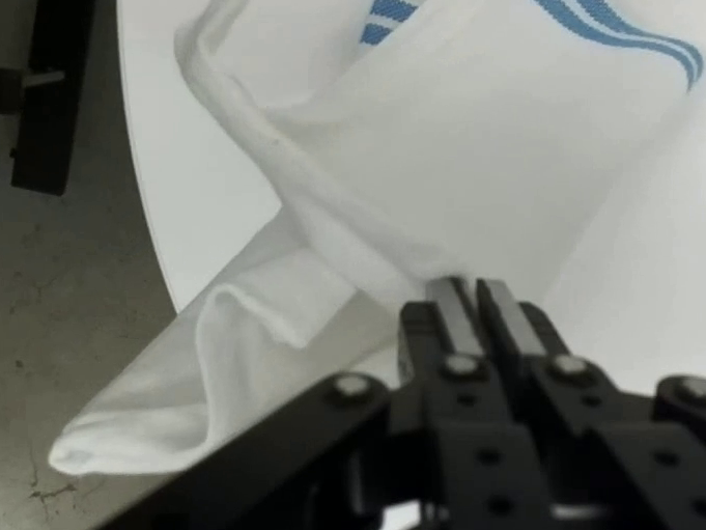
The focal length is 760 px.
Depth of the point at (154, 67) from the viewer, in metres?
0.367m, roughly.

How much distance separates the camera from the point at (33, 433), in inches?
Roughly 47.2in from the viewpoint.

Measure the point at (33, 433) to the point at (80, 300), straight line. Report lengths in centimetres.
Estimated: 23.9cm.

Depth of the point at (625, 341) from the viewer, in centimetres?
Depth: 43.4cm.

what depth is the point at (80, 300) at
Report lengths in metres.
I'd estimate 1.146m.

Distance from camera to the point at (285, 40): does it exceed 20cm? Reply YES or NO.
YES.

